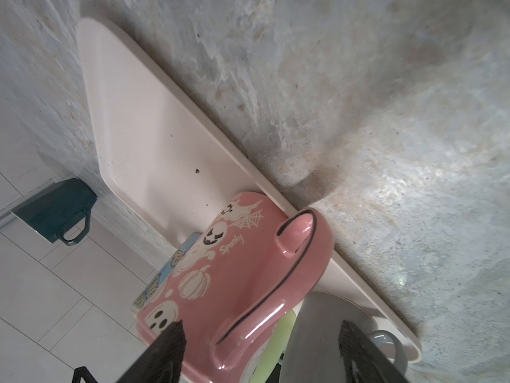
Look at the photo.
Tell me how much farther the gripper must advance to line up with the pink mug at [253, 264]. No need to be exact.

approximately 5 cm

